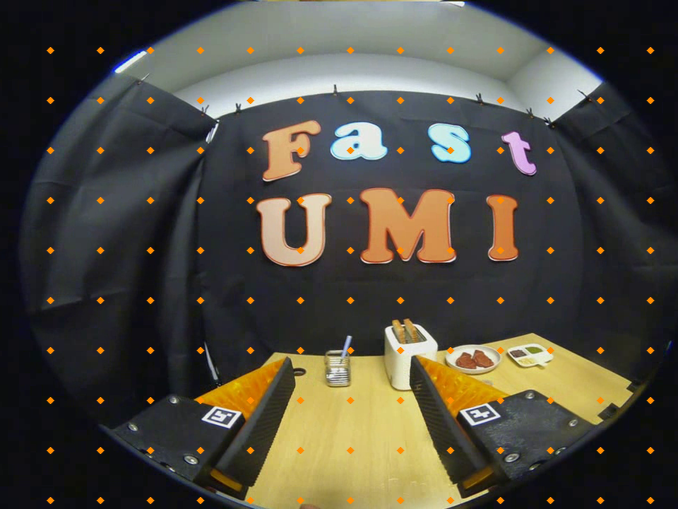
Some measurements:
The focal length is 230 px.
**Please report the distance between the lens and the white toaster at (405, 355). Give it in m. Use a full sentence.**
In camera coordinates, the white toaster at (405, 355) has a depth of 0.525 m.

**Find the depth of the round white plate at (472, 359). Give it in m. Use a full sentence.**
The round white plate at (472, 359) lies at roughly 0.610 m from the camera.

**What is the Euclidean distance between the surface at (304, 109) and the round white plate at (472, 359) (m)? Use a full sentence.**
The vector from the surface at (304, 109) to the round white plate at (472, 359) has a length of 1.414 m.

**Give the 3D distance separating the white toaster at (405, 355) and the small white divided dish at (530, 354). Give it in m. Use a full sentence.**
A string stretched from the white toaster at (405, 355) to the small white divided dish at (530, 354) would measure 0.518 m.

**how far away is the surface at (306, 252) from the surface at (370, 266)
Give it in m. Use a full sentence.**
A string stretched from the surface at (370, 266) to the surface at (306, 252) would measure 0.245 m.

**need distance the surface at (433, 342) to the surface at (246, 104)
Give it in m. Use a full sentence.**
The Euclidean distance from the surface at (433, 342) to the surface at (246, 104) measures 1.649 m.

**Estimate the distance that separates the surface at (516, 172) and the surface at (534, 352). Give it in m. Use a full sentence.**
The actual distance between the surface at (516, 172) and the surface at (534, 352) is close to 0.903 m.

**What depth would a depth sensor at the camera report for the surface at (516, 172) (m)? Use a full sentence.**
The surface at (516, 172) has a depth from the camera of 0.782 m.

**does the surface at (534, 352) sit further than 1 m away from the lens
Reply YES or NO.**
NO.

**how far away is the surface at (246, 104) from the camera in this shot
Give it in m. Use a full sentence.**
The camera is separated from the surface at (246, 104) by 1.044 m.

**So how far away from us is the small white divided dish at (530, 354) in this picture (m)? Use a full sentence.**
Along the camera's viewing axis, the small white divided dish at (530, 354) is 0.532 m out.

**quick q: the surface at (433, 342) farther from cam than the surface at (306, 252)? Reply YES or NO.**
NO.

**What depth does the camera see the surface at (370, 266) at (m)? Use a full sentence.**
Looking through the camera, the surface at (370, 266) is about 0.828 m away.

